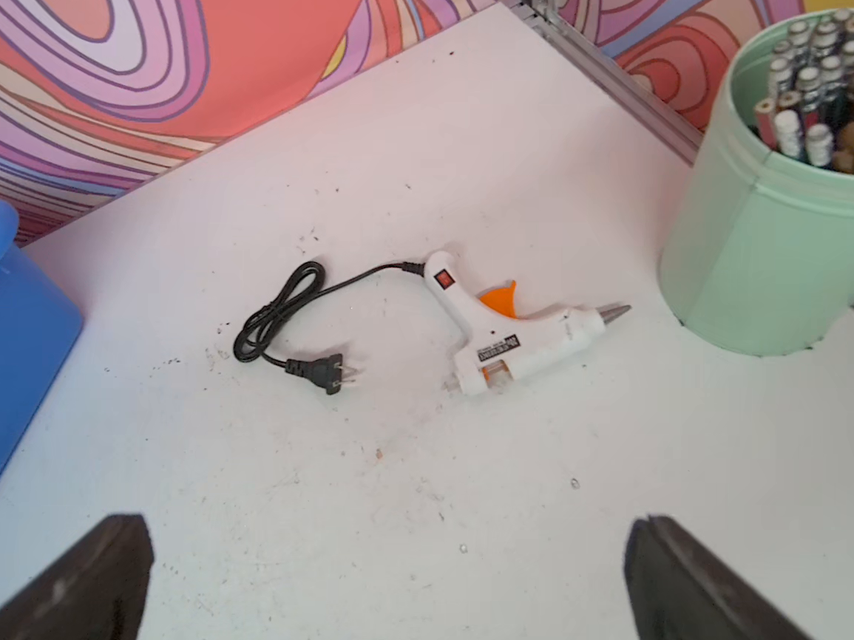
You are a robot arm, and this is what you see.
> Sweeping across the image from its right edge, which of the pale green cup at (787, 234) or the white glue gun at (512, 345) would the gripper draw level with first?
the pale green cup
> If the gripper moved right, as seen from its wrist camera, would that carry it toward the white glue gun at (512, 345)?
yes
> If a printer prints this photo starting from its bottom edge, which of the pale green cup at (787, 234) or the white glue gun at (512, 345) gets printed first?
the white glue gun
